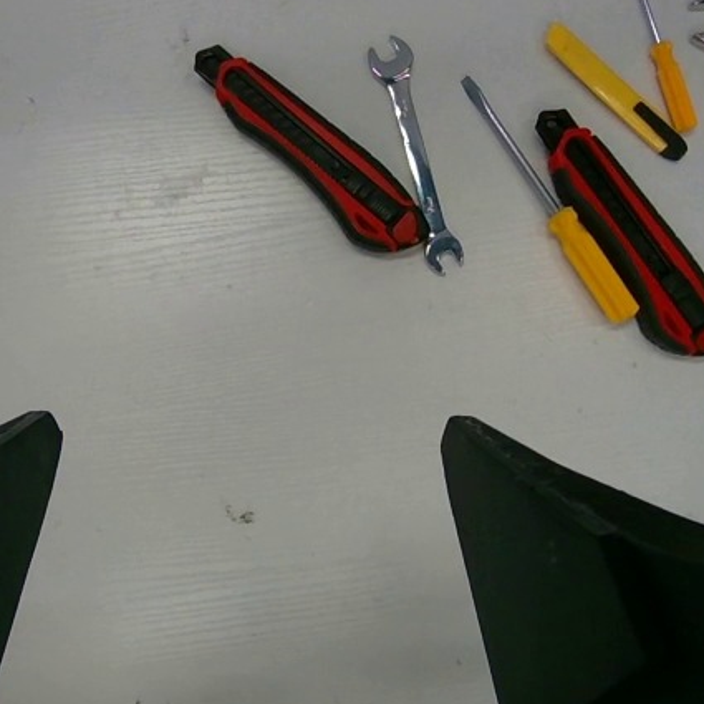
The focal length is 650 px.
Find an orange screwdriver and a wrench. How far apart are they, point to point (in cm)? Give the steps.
Orange screwdriver: at (670, 75), depth: about 35.1 cm
Wrench: at (395, 72), depth: about 36.2 cm
Offset in the image plane: about 15.0 cm
Depth offset = 36.2 - 35.1 = 1.1 cm
Distance = sqrt(offset in the image plane^2 + depth offset^2) = sqrt(15.0^2 + 1.1^2) = 15.0 cm
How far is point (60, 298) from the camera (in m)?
0.37
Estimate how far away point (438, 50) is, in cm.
36.3
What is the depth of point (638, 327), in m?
0.36
